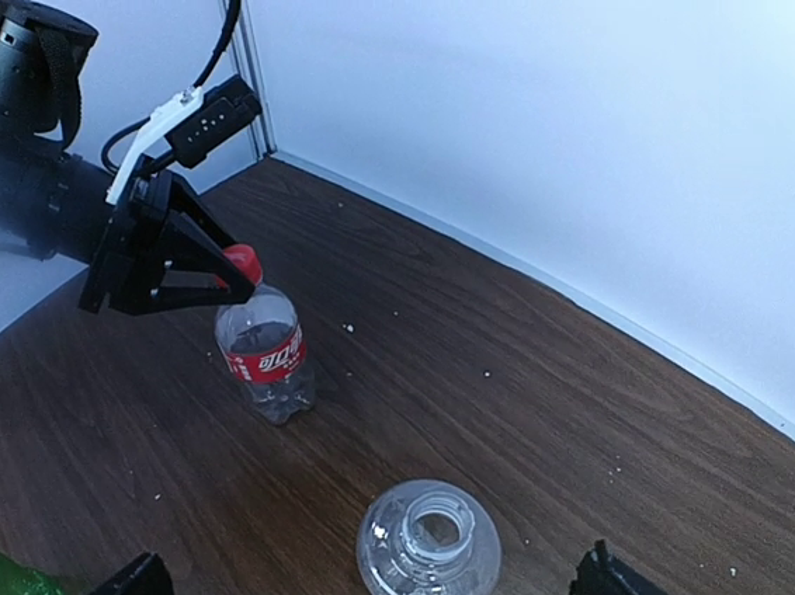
Input: If a strip of tape covers one side edge of the picture far enough to hide the red cap at [242, 256] but not the bottle at [430, 555], which edge is it on: right or left?
Output: Left.
Input: If someone pokes the left side of the red cap at [242, 256] from the camera's perspective, does it slide farther or closer with respect to the bottle at [430, 555]?
Output: Closer.
Input: If this image were a map with north pointing up, which of the red cap at [242, 256] or the bottle at [430, 555] would lie further north?
Output: The red cap.
